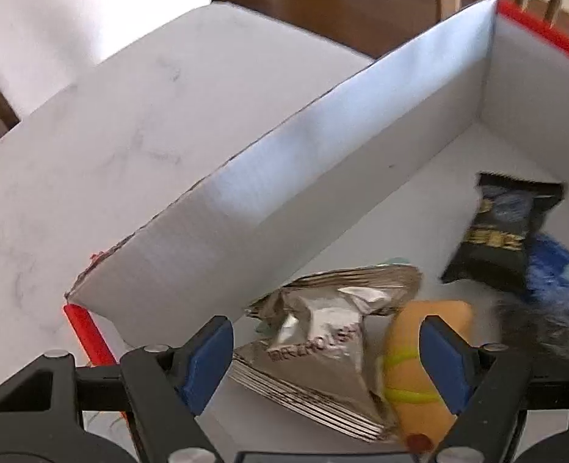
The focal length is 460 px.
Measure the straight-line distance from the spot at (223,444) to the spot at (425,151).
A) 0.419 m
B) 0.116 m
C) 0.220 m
C
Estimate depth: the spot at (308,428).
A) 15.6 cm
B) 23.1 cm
B
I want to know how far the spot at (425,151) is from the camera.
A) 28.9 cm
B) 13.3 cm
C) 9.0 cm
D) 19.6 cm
A
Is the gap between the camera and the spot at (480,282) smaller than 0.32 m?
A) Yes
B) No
A
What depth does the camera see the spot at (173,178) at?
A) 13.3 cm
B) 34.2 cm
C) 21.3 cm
B
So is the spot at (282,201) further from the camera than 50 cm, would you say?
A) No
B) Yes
A
